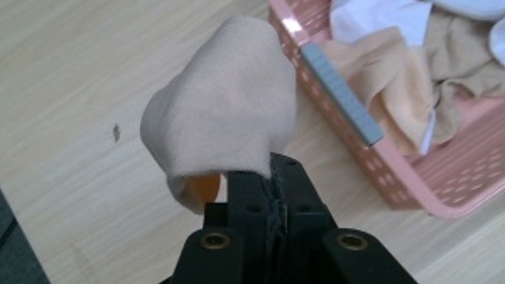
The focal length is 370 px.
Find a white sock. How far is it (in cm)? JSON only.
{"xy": [370, 9], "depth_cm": 31.7}
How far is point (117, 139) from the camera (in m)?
0.322
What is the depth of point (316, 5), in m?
0.335
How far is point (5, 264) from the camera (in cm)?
90.6
